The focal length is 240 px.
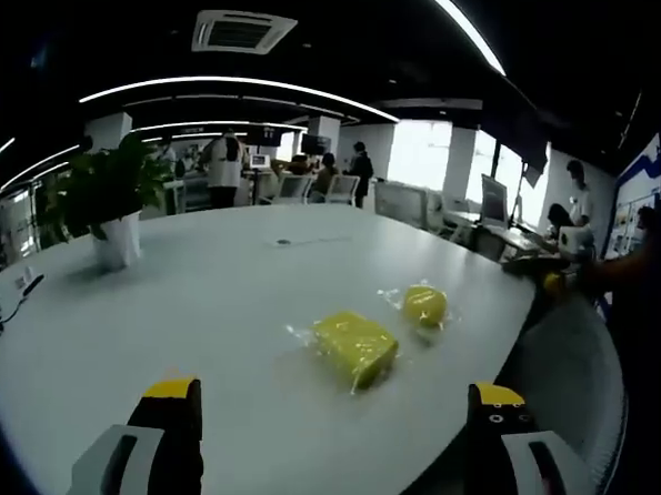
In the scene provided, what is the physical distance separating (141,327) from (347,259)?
0.457 meters

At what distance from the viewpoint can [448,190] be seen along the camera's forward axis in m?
4.052

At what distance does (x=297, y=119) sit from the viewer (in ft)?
19.066

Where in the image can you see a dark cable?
[1,306]

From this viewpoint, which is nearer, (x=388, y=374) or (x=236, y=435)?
(x=236, y=435)

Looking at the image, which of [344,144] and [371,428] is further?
[344,144]

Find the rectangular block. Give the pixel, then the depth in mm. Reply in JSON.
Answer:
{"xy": [354, 345], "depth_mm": 247}

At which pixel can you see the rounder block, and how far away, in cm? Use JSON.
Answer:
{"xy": [424, 305], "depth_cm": 36.8}

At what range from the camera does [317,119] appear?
17.460ft

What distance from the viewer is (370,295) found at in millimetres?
420

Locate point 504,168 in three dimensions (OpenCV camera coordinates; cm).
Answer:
(282.9, -139.8, 292.3)

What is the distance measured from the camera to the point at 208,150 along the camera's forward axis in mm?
2379

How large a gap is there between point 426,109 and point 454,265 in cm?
472.8

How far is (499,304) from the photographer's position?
1.464 ft

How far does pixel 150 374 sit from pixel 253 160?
3.252 meters

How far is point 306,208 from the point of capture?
1071 mm

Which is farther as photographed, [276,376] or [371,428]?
[276,376]

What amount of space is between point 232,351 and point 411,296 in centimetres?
30.1

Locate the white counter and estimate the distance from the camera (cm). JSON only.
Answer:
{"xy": [190, 306], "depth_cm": 30.8}

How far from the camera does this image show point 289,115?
5723mm

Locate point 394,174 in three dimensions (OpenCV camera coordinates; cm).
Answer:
(141.5, -164.0, 493.6)
